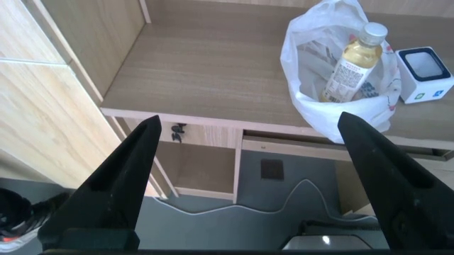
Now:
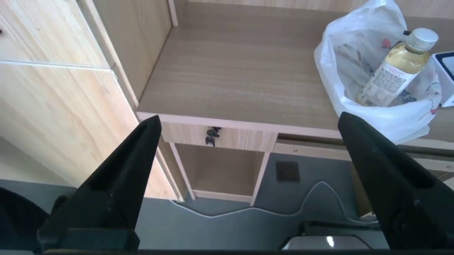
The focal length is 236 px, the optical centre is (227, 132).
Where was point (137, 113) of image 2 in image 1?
[101, 109]
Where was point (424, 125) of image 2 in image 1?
[382, 121]
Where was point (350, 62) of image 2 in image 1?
[319, 59]
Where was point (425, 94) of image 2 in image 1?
[386, 90]
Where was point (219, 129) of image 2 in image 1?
[184, 125]
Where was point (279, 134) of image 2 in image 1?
[244, 131]
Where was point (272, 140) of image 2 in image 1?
[238, 137]
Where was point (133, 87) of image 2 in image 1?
[95, 83]
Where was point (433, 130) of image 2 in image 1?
[393, 126]
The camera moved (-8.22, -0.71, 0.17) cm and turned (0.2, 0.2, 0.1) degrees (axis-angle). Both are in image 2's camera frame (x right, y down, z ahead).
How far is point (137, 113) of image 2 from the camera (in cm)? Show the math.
Match in image 1: (101, 109)
Lens distortion: small
Corrected for the turn = (101, 109) rotated by (-0.2, -0.2, -0.1) degrees = (100, 110)
Disparity in x = 100 - 137 = -37 px
Pixels from centre = 100 - 227 = -127 px
Depth = (focal length × move right - pixels from centre × move ahead) / disparity = (236 × (-8.22) - (-127) × 0.17) / (-37) = (-1939.92 - (-21.59)) / (-37) = -1918.33 / (-37) = 51.8 cm
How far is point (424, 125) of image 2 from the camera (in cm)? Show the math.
Match in image 1: (382, 121)
Lens distortion: small
Corrected for the turn = (382, 121) rotated by (-0.2, -0.2, -0.1) degrees = (381, 122)
Disparity in x = 381 - 424 = -43 px
Pixels from centre = 381 - 227 = 154 px
Depth = (focal length × move right - pixels from centre × move ahead) / disparity = (236 × (-8.22) - 154 × 0.17) / (-43) = (-1939.92 - 26.18) / (-43) = -1966.1 / (-43) = 45.7 cm
